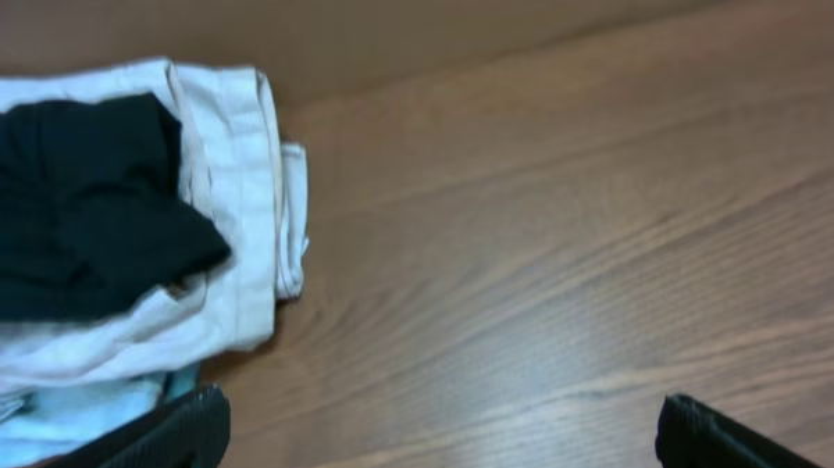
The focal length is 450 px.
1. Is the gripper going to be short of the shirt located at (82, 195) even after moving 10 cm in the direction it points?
Yes
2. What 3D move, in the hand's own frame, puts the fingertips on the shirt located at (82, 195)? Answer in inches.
left 9.8; down 1.1; forward 8.7
